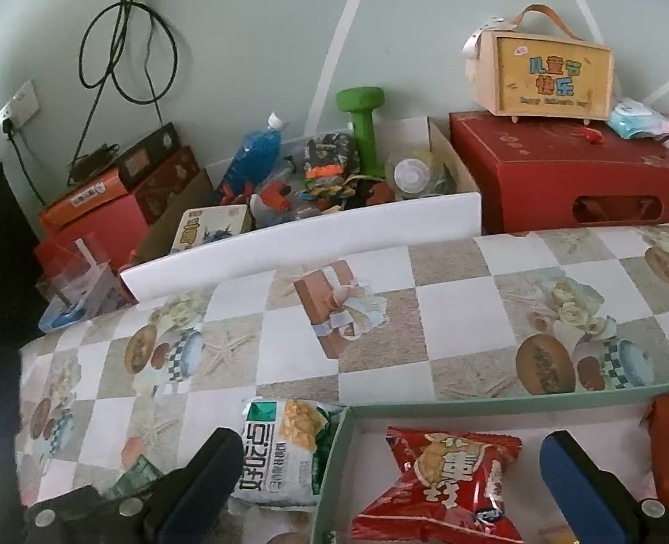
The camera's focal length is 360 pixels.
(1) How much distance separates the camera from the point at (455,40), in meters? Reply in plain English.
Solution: The estimated depth of the point at (455,40) from the camera is 0.46 m.
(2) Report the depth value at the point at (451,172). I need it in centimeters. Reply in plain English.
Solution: From the viewpoint of this photo, the point at (451,172) is 43 cm away.
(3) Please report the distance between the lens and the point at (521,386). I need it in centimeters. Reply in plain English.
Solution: The range from the camera to the point at (521,386) is 19 cm.
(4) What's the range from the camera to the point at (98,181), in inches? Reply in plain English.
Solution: From the viewpoint of this photo, the point at (98,181) is 18 in away.
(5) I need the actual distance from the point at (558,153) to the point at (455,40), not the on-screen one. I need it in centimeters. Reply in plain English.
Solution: In the real scene, the point at (558,153) and the point at (455,40) are separated by 27 cm, point to point.
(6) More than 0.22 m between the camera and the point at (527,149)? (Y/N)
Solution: Y
